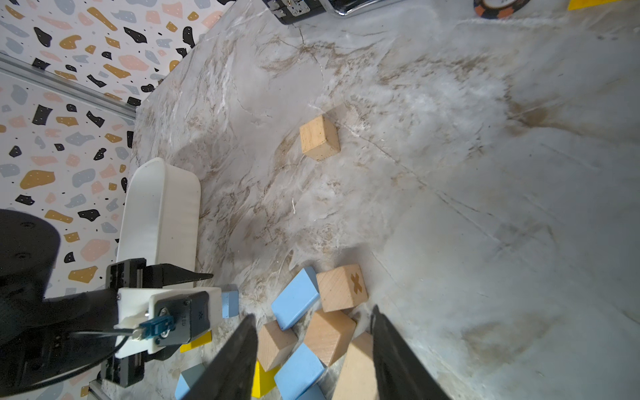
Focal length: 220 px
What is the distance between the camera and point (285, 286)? about 256 millimeters
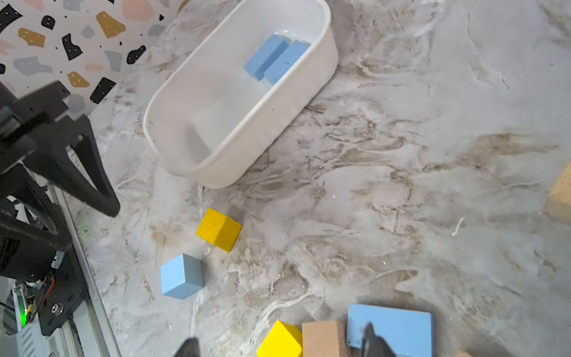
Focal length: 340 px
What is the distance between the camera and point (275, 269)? about 336 millimeters
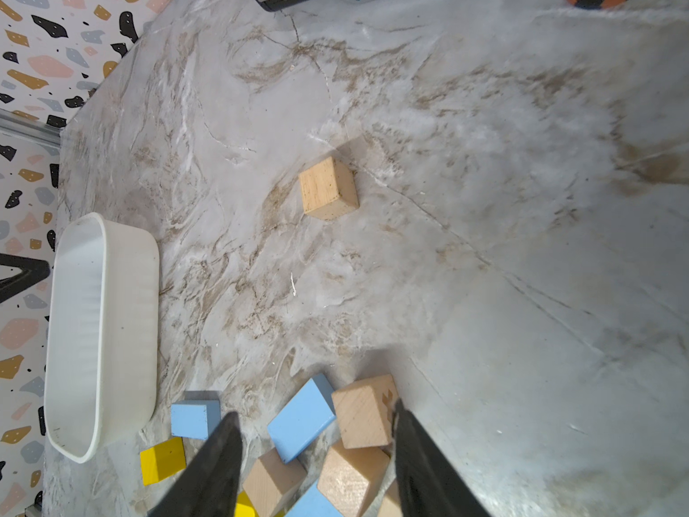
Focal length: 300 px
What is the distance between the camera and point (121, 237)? about 307 millimeters
